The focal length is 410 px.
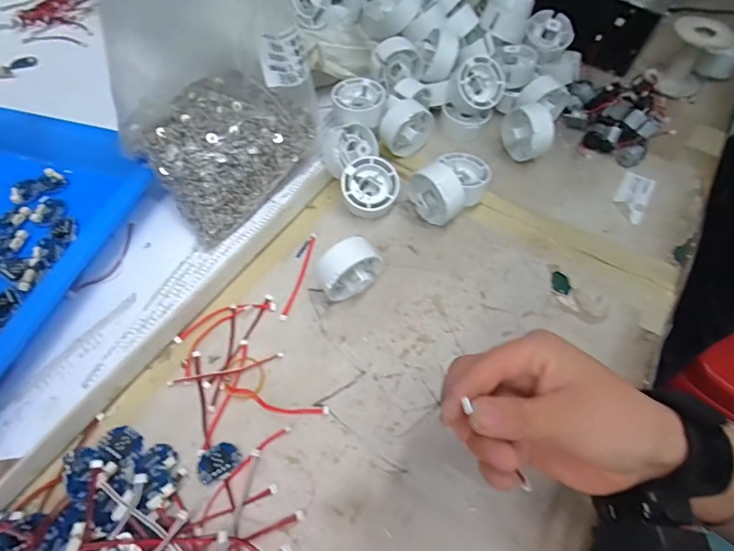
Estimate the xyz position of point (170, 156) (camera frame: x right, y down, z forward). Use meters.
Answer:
(-0.157, -0.095, 0.329)

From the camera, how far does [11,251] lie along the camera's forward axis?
343 mm

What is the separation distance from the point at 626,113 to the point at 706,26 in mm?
177

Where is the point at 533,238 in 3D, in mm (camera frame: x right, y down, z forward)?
(159, -36, 392)

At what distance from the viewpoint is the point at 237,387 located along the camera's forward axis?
0.32 meters

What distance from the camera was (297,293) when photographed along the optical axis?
14.23 inches

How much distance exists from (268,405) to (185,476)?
2.78 inches

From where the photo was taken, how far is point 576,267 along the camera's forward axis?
37.3 cm

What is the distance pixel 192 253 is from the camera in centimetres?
35.3

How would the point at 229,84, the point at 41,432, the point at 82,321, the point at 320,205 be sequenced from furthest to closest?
the point at 320,205, the point at 229,84, the point at 82,321, the point at 41,432

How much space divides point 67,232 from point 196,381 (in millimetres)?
176

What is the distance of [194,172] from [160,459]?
217 mm

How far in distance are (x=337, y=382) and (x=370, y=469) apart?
6.7cm

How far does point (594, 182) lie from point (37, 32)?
71.6 cm

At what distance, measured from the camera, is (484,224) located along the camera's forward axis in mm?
407

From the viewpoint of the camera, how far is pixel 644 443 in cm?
19.3

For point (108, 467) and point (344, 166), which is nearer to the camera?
point (108, 467)

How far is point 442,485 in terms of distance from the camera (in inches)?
11.19

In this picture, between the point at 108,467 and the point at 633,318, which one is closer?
the point at 108,467

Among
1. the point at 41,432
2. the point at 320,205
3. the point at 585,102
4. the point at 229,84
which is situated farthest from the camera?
the point at 585,102

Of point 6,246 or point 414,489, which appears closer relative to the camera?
point 414,489

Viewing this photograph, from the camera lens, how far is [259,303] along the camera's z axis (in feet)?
1.17

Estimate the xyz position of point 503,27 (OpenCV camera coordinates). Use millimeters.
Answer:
(157, -284, 472)
